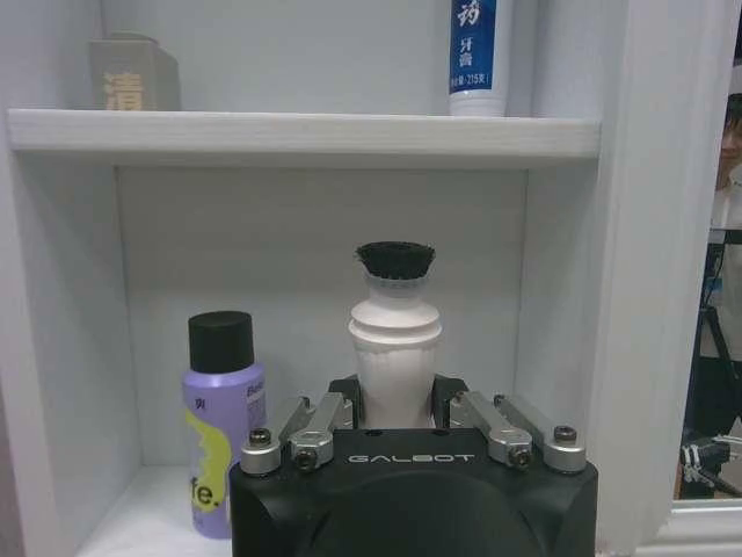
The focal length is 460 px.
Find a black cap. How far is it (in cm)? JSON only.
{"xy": [220, 335], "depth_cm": 24.1}
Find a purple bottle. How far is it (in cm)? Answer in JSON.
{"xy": [223, 382], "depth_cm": 24.2}
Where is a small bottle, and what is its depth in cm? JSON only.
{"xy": [480, 22], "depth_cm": 25.1}
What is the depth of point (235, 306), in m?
0.31
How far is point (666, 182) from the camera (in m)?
0.19
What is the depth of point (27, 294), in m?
0.20
